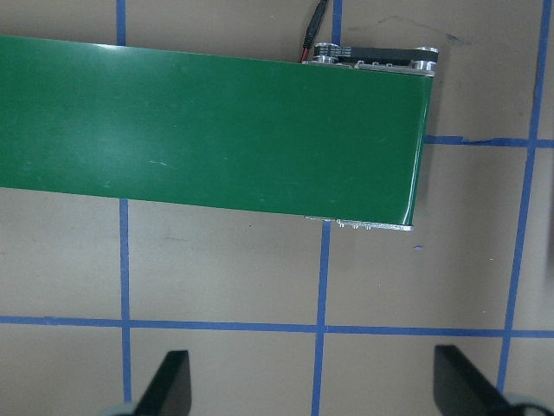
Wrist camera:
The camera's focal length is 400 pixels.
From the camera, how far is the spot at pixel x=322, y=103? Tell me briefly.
Roughly 0.398 m.
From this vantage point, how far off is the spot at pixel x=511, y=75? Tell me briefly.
Somewhere near 0.459 m.
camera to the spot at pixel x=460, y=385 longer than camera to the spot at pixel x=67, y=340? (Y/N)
N
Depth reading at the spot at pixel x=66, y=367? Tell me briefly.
0.509 m.
